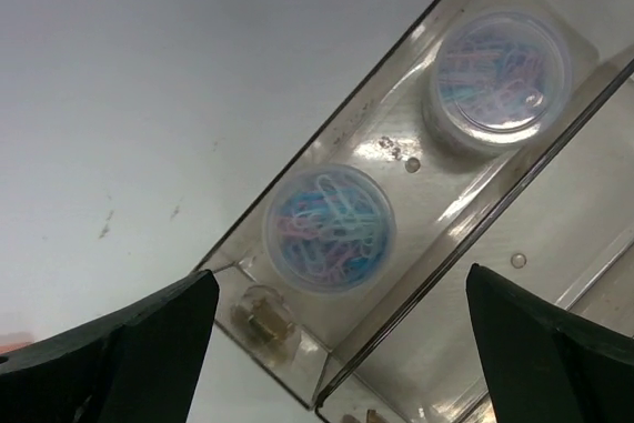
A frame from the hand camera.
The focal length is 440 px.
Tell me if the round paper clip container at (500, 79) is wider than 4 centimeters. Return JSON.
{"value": true}
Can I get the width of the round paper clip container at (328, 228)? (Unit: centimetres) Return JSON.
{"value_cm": 5.8}
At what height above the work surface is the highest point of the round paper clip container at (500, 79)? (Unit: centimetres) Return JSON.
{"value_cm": 5.5}
